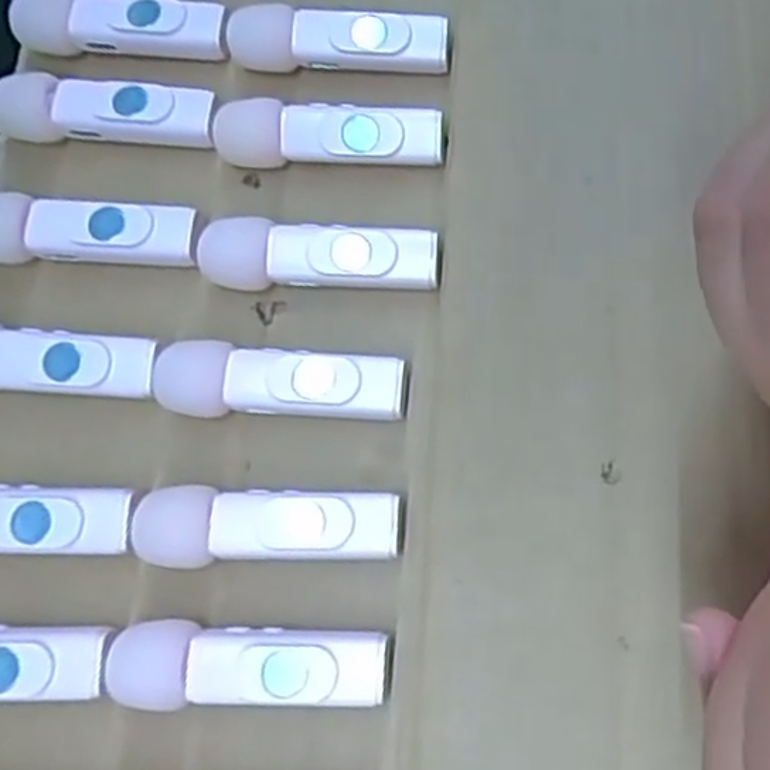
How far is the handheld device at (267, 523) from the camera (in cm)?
22.9
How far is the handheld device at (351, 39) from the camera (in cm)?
27.5
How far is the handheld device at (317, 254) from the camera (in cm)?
25.3
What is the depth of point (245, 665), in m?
0.210
